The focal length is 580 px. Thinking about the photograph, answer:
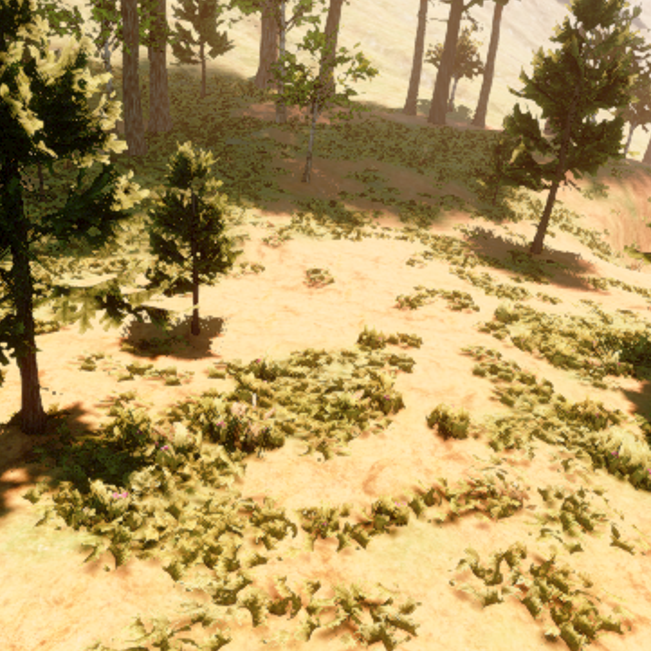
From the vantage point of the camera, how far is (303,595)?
577 centimetres

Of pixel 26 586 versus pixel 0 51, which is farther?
pixel 0 51

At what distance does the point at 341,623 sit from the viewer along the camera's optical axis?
18.1 feet

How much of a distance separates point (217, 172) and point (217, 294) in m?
9.02

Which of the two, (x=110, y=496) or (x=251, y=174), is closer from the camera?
(x=110, y=496)

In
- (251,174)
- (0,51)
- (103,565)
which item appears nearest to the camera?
(103,565)

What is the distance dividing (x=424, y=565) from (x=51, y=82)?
21.2 ft

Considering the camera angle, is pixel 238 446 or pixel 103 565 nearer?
pixel 103 565

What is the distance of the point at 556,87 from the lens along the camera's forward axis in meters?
21.3

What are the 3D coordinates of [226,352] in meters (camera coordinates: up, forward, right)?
(-0.57, 11.38, -1.90)

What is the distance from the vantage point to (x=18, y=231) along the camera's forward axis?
7197mm

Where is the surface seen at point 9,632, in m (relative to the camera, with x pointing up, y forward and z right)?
(-2.69, 5.02, -2.73)

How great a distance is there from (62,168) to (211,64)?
1991cm

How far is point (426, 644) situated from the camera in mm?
5376

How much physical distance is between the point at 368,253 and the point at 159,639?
1435 centimetres

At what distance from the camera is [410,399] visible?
32.4 feet

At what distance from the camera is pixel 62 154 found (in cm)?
722

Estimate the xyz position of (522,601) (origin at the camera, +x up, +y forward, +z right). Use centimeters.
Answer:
(-300, 595, 214)

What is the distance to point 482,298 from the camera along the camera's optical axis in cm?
1499

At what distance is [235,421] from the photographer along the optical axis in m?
8.48

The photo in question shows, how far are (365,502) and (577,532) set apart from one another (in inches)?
108

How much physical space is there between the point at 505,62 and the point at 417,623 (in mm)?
66919

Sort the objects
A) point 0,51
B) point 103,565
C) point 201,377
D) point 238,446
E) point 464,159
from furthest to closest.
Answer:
1. point 464,159
2. point 201,377
3. point 238,446
4. point 0,51
5. point 103,565
